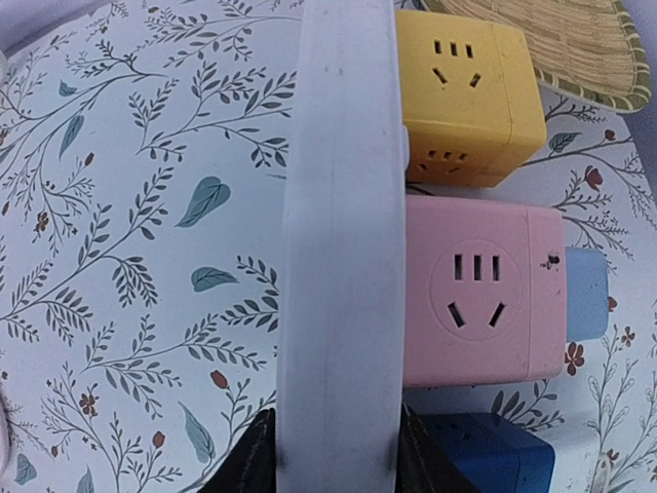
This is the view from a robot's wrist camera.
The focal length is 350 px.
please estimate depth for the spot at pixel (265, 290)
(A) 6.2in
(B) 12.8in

A

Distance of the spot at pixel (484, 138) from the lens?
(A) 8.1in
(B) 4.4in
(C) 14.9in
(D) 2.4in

B

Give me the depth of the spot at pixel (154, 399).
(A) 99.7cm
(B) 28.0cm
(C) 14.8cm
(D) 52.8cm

C

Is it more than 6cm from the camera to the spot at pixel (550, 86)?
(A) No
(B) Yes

B

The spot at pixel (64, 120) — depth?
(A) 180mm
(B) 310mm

A

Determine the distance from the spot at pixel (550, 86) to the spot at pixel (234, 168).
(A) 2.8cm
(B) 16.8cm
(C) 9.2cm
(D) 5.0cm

B

